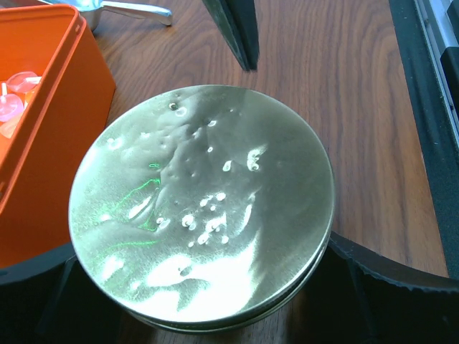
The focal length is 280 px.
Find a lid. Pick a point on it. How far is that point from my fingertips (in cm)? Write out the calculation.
Where the fingertips would meet: pixel (218, 220), depth ≈ 14.8 cm
Lid: pixel (203, 195), depth ≈ 8.2 cm
Ahead = object depth - fingertip depth = 8.2 - 14.8 = -6.6 cm
Right of the fingertips ≈ -0.1 cm
Down from the fingertips ≈ -1.8 cm
Distance = sqrt(ahead^2 + right^2 + down^2) = sqrt((-6.6)^2 + (-0.1)^2 + (-1.8)^2) = 6.8 cm
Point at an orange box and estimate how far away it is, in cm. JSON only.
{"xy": [48, 41], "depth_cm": 21.4}
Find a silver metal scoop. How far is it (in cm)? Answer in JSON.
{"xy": [165, 17], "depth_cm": 27.9}
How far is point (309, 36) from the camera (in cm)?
26.2
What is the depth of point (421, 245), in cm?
14.4
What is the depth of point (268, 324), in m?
0.13
